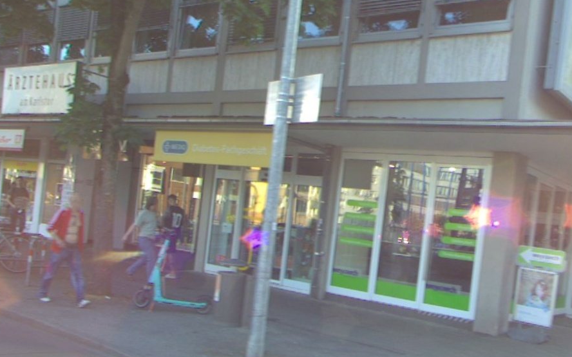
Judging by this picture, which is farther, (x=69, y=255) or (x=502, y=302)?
(x=502, y=302)

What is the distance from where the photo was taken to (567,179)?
43.1ft

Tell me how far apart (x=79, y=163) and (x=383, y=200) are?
10.2 metres

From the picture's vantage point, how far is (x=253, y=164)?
12.2 meters

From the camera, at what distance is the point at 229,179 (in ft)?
49.0

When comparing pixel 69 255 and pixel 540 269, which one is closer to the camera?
pixel 69 255

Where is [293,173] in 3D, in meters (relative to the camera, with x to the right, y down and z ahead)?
(0.18, -0.09, 13.53)

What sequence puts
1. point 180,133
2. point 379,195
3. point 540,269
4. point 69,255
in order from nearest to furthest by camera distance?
point 69,255
point 540,269
point 379,195
point 180,133

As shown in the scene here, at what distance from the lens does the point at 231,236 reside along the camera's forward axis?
619 inches

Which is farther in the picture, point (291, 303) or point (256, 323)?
point (291, 303)

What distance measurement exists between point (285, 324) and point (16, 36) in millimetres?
6230

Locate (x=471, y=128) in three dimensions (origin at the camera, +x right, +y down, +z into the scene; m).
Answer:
(2.72, -0.70, 9.20)

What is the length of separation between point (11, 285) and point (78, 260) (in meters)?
1.98

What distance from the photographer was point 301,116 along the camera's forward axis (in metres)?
7.34

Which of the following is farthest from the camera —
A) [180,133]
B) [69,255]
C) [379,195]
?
[180,133]

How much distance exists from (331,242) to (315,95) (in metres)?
6.08

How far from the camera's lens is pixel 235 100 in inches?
591

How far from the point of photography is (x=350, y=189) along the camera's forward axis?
13162 mm

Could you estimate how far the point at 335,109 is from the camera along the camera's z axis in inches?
514

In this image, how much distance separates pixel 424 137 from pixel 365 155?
2352 millimetres

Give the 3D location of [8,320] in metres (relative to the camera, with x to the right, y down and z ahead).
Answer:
(-3.54, 1.77, 8.38)

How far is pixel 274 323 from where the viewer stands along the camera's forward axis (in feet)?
31.9

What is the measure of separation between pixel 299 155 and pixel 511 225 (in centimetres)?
493
